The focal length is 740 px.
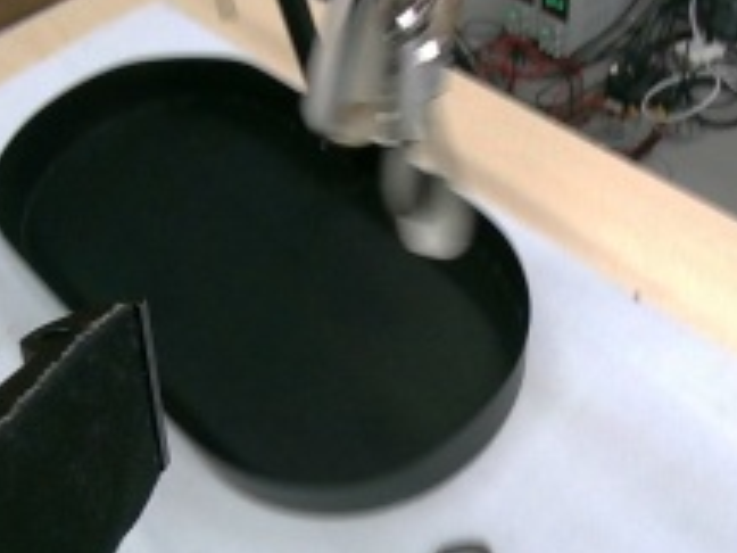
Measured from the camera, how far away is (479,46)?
1.48 metres

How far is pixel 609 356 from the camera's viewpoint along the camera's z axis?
29.9cm

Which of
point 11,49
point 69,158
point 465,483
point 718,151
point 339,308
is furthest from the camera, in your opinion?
point 718,151

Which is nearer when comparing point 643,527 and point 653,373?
point 643,527

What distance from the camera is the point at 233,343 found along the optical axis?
0.33m

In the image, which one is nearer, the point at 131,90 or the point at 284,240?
the point at 284,240

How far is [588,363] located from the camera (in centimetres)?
29.9

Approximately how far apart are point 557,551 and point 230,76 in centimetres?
29.8

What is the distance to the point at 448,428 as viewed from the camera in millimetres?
288

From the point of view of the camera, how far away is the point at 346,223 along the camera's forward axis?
0.36 m

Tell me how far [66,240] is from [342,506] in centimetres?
20.9

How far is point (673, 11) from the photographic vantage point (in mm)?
1382

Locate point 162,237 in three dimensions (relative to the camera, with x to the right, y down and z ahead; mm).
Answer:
(-100, -19, 375)

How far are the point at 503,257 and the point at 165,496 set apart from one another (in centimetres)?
16.6

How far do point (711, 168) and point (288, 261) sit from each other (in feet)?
3.44

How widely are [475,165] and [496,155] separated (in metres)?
0.01

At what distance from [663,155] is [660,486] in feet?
3.54

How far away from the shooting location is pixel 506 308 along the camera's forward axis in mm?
312

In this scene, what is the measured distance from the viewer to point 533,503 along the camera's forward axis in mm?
267

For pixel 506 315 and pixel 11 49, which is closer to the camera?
pixel 506 315

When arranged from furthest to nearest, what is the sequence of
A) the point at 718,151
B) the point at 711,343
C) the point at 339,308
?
the point at 718,151
the point at 339,308
the point at 711,343

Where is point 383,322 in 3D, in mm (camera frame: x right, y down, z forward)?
(7, 20, 323)

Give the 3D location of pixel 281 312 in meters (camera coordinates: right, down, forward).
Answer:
(-0.038, 0.016, 0.335)
